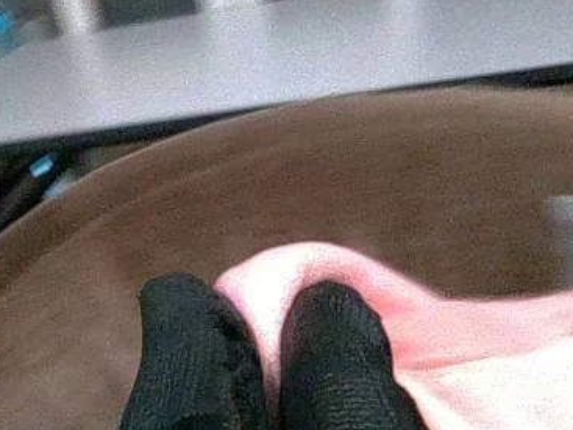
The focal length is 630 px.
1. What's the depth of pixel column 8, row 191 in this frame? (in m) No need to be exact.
0.90
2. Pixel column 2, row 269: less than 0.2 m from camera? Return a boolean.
false
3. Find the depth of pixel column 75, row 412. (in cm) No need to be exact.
45
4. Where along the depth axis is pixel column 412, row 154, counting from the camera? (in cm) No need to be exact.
56
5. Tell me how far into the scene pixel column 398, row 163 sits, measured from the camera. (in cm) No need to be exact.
56
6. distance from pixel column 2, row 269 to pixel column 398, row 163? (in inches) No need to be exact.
13
